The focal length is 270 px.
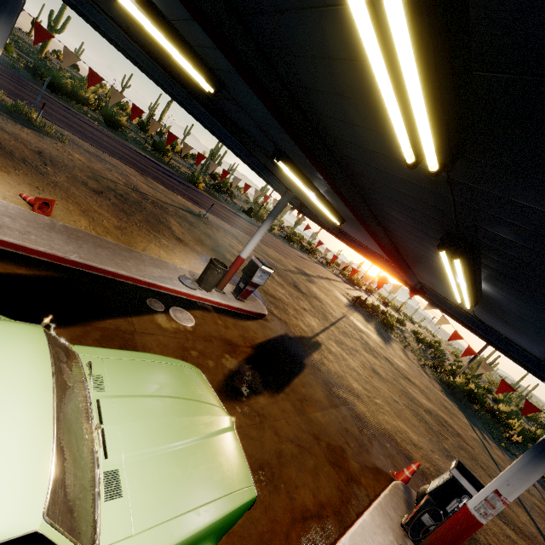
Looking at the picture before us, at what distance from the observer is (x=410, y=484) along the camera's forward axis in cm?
693

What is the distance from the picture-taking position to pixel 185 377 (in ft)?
11.4

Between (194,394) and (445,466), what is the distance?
10812 mm

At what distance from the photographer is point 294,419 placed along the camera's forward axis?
6078 mm

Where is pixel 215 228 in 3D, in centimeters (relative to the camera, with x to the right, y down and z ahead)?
(-346, -268, 1667)

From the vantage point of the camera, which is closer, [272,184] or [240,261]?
[240,261]

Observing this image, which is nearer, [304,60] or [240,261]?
[304,60]

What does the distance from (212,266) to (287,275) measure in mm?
11727

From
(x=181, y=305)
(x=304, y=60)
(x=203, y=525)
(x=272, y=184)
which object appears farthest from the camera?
(x=272, y=184)

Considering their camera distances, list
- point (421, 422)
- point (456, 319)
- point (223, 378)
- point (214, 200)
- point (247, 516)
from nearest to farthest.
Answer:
point (247, 516) < point (223, 378) < point (456, 319) < point (421, 422) < point (214, 200)

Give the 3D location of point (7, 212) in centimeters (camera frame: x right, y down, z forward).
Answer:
(-505, -114, 519)

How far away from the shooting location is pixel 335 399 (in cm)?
831

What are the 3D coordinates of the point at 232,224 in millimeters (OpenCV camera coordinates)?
(-3184, -3788, 21453)

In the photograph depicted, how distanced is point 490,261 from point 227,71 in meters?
3.87

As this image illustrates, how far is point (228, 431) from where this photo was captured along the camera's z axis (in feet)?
10.8

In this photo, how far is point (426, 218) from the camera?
3211 millimetres

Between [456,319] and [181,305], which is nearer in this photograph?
[181,305]

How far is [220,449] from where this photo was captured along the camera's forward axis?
2947mm

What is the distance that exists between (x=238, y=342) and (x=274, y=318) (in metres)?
3.78

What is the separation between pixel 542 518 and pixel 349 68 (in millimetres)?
18979

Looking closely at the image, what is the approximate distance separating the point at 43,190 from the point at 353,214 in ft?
25.8

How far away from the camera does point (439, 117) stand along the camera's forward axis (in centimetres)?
144

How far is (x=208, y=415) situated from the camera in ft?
10.4
